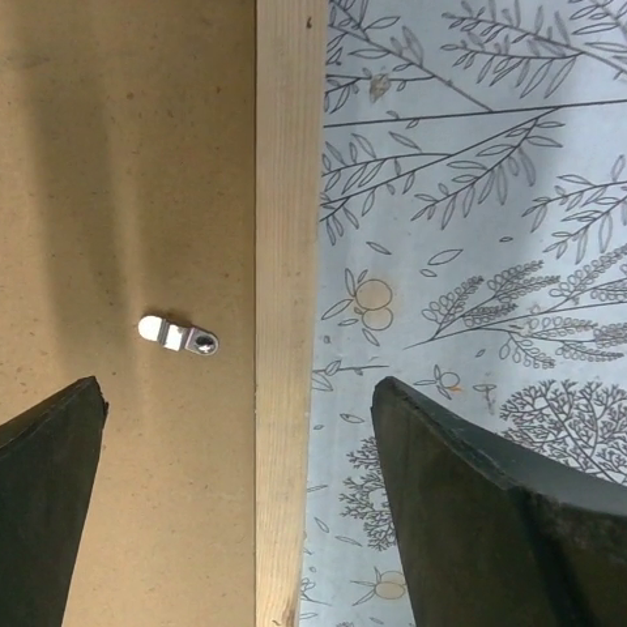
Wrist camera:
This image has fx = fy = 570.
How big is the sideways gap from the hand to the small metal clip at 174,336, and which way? 1.9 centimeters left
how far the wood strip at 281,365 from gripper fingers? 2.5 centimeters
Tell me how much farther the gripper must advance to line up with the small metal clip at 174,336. 2.3 centimeters
